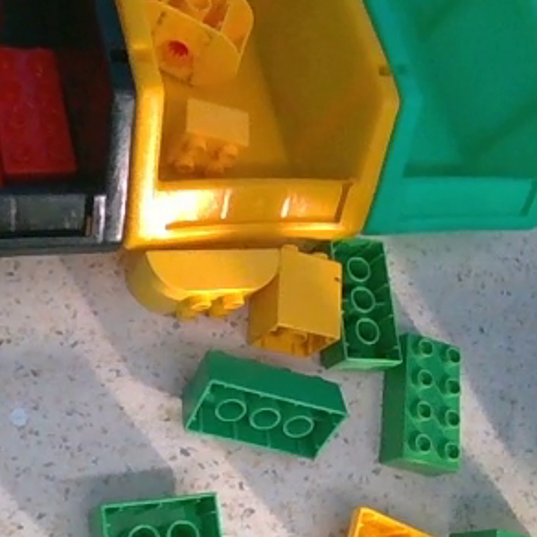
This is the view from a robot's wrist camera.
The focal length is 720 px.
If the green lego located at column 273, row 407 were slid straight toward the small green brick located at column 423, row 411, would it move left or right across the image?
Right

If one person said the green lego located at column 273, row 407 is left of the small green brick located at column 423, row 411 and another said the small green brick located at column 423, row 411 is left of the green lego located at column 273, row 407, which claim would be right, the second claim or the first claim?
The first claim

